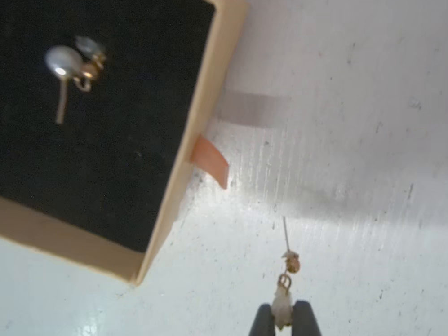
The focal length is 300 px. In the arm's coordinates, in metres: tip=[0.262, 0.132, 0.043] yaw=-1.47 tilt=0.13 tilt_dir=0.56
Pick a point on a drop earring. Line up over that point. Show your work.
Drop earring: at (284, 275)
Going straight down, the gripper lands at: (269, 246)
Gap right in the picture ~ 0.006 m
Gap up in the picture ~ -0.011 m
Picture right, in the arm's axes = (cos(yaw), sin(yaw)) = (cos(-1.47), sin(-1.47)) = (0.101, -0.995)
Picture up, in the arm's axes = (-sin(yaw), cos(yaw)) = (0.995, 0.101)
Move = gap right * picture right + gap up * picture up = 0.006 * (0.101, -0.995) + (-0.011) * (0.995, 0.101) = (-0.010, -0.007) m
Goal = tip + move = (0.262, 0.132) + (-0.010, -0.007) = (0.252, 0.125) m
Length of the move = sqrt((-0.010)**2 + (-0.007)**2) = 0.012 m
Already lined up (within 0.02 m)? 0.012 < 0.02, so yes
